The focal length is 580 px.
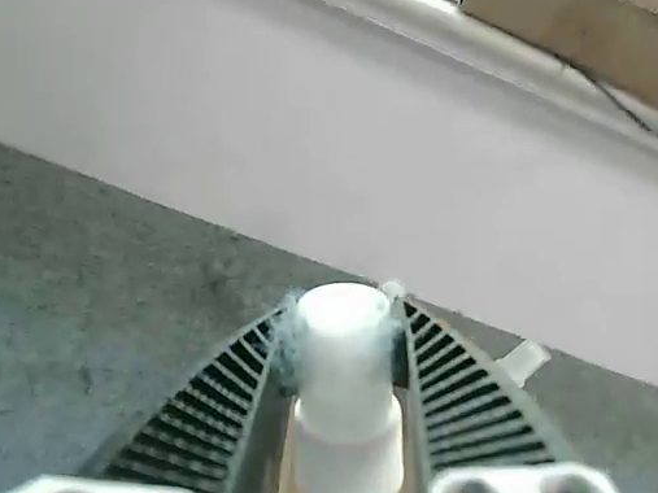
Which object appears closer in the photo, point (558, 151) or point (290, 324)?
point (290, 324)

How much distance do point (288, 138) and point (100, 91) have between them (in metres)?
0.181

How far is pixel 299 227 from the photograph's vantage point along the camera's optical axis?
24.67 inches

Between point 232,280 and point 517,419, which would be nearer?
point 517,419

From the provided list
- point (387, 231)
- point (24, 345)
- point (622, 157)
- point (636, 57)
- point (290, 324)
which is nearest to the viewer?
point (290, 324)

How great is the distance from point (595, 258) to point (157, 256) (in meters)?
0.447

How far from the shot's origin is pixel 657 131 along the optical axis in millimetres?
512

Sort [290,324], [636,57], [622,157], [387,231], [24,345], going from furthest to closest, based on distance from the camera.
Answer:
[387,231], [622,157], [636,57], [24,345], [290,324]

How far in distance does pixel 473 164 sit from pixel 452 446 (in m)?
0.508

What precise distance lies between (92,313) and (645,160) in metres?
0.511

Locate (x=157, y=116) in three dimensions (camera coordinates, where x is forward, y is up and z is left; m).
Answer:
(0.560, 0.125, 0.164)

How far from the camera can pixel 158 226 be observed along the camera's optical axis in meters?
0.587

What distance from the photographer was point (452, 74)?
1.695 feet

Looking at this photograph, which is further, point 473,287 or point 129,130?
point 473,287

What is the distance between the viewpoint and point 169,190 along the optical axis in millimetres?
609

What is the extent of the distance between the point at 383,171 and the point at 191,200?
20.4cm

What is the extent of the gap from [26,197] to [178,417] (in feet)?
1.709

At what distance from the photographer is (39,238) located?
20.23 inches

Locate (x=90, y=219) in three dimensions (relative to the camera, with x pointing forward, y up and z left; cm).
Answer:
(55.5, 2.5, 22.6)

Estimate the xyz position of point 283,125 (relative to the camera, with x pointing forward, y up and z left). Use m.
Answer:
(0.558, 0.116, 0.043)

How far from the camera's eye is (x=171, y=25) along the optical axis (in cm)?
50.7

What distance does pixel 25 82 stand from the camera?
547 millimetres

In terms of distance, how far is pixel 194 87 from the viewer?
541 mm
